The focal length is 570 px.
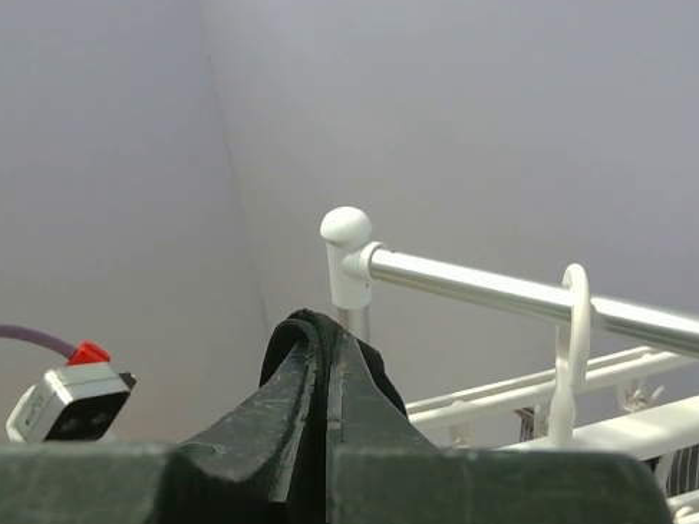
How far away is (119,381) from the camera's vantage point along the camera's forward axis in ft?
0.995

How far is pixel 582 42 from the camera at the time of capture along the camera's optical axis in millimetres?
480

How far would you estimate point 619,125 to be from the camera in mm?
489

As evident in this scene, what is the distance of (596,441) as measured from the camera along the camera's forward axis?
312 mm

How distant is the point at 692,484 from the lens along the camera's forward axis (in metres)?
0.325

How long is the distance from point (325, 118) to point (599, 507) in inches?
26.74

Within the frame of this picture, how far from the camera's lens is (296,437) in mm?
85

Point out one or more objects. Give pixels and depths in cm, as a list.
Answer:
- underwear (309, 332): 13.7 cm

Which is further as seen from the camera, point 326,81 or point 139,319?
point 139,319

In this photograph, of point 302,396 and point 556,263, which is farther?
point 556,263

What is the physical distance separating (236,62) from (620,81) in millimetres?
471

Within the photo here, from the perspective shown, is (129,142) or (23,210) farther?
(129,142)

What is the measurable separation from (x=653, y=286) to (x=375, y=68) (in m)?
0.355

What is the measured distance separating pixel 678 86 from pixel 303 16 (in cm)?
39.3

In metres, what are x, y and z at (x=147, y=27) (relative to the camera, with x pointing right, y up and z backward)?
(-0.242, 0.279, -0.677)

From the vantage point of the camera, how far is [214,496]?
4.3 centimetres

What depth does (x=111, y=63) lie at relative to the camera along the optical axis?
0.653m

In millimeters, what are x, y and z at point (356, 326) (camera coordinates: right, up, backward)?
(5, -43, -374)
